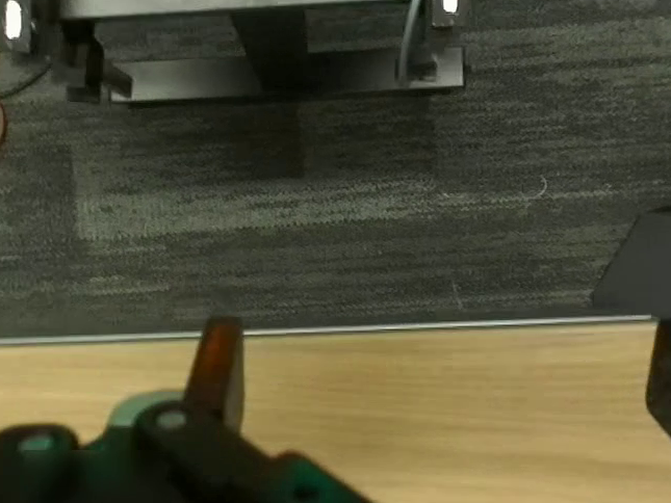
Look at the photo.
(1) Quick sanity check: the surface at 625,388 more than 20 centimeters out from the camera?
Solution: yes
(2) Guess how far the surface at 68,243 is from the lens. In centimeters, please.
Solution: 137.4 centimeters or so.
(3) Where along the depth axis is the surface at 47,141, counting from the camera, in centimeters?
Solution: Maybe 136.3 centimeters.
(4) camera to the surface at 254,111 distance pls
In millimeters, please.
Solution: Somewhere near 1362 millimeters.
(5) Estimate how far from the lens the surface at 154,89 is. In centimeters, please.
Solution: It's roughly 129.3 centimeters from the lens.
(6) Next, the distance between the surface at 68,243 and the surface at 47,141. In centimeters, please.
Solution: About 18.9 centimeters apart.
